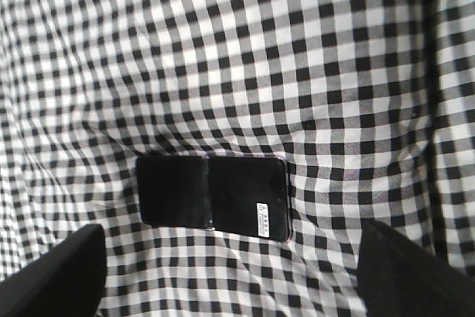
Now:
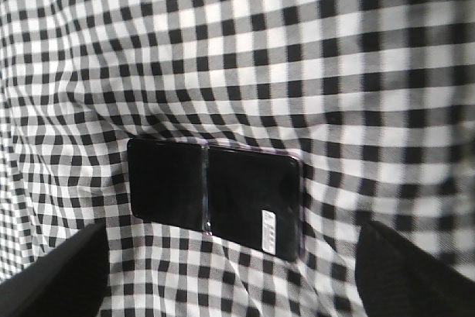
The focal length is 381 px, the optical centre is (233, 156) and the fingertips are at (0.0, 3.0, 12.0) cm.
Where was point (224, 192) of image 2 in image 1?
[223, 193]
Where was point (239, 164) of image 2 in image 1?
[235, 168]
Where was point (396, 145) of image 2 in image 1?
[354, 141]
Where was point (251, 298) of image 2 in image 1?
[252, 275]
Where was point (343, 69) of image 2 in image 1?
[313, 89]
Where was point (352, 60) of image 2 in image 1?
[319, 82]
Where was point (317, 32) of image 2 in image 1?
[293, 63]
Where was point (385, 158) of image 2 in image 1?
[347, 151]
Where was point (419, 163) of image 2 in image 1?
[372, 152]
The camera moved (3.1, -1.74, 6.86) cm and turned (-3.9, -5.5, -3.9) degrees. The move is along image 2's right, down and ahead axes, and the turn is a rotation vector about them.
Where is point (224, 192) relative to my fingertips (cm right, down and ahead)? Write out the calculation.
Same point in image 1: (223, 193)
Lens distortion: small
With the camera's turn undone = (223, 193) rotated by (3.9, 5.5, 3.9) degrees = (258, 167)
Parallax in x = 258 - 224 = 34 px
Pixels from centre = 258 - 233 = 25 px
Depth = (focal length · move right - pixels from centre · move ahead) / parallax = (381 · 3.1 - 25 · 6.86) / 34 = (1181.1 - 171.5) / 34 = 1009.6 / 34 = 29.7 cm
Right of the camera = (x - centre x) · depth / focal length = (224 - 233) · 29.7 / 381 = -0.7 cm
Down from the camera = (y - centre y) · depth / focal length = (192 - 156) · 29.7 / 381 = 2.8 cm
Offset = (right, down, depth) - fingertips = (-0.7, 2.8, 29.7) - (0.0, 3.0, 12.0) = (-0.7, -0.2, 17.7) cm
Between the fingers? no
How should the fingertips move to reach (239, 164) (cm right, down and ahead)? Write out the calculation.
Same point in image 1: (235, 168)
Lens distortion: small
With the camera's turn undone = (235, 168) rotated by (3.9, 5.5, 3.9) degrees = (272, 143)
Parallax in x = 272 - 239 = 33 px
Pixels from centre = 272 - 233 = 39 px
Depth = (focal length · move right - pixels from centre · move ahead) / parallax = (381 · 3.1 - 39 · 6.86) / 33 = (1181.1 - 267.54) / 33 = 913.56 / 33 = 27.7 cm
Right of the camera = (x - centre x) · depth / focal length = (239 - 233) · 27.7 / 381 = 0.4 cm
Down from the camera = (y - centre y) · depth / focal length = (164 - 156) · 27.7 / 381 = 0.6 cm
Offset = (right, down, depth) - fingertips = (0.4, 0.6, 27.7) - (0.0, 3.0, 12.0) = (0.4, -2.4, 15.7) cm
Between the fingers? no
